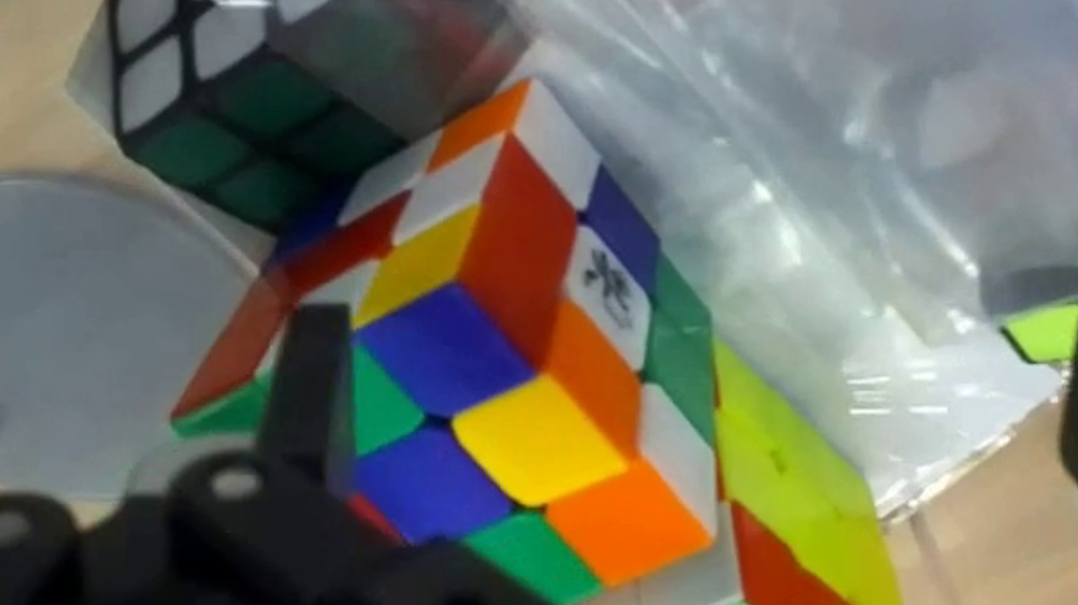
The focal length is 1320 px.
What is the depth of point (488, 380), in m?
0.176
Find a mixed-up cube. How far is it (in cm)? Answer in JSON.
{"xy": [539, 433], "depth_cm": 18.0}
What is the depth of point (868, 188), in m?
0.201
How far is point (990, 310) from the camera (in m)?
0.197
